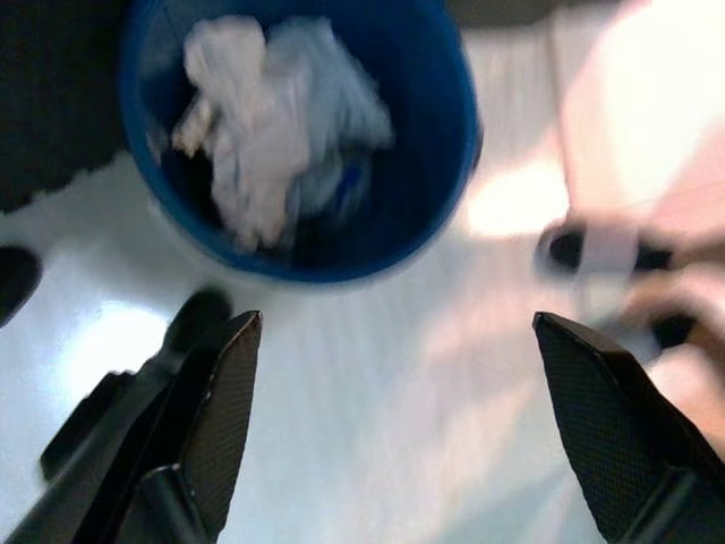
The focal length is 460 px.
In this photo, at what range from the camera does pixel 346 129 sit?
20.95 inches

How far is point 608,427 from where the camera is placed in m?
0.08

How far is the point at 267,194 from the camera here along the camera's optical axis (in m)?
0.49

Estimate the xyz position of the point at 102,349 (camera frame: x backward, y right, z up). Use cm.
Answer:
(-57.9, -32.9, -10.8)

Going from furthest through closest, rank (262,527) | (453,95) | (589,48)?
(589,48)
(262,527)
(453,95)

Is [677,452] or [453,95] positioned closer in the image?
[677,452]

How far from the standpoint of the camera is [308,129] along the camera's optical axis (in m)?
0.51

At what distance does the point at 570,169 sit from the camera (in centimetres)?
80.2

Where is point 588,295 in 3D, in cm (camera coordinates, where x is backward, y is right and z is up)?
(-79.8, 39.2, -5.4)

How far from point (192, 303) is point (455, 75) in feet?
1.39

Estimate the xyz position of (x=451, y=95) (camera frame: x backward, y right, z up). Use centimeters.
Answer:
(-44.7, 8.6, 16.4)

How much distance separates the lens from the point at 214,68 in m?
0.45

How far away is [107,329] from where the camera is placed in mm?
580

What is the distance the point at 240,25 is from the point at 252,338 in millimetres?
454

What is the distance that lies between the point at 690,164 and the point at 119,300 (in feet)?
3.34

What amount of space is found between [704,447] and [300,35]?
1.696 ft

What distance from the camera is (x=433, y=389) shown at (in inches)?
27.74

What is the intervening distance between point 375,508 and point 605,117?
30.22 inches

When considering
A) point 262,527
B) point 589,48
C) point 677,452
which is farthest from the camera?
point 589,48

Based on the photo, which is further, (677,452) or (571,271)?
(571,271)

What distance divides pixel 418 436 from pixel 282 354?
0.25 meters

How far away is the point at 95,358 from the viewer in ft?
1.89

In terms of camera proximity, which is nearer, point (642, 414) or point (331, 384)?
point (642, 414)
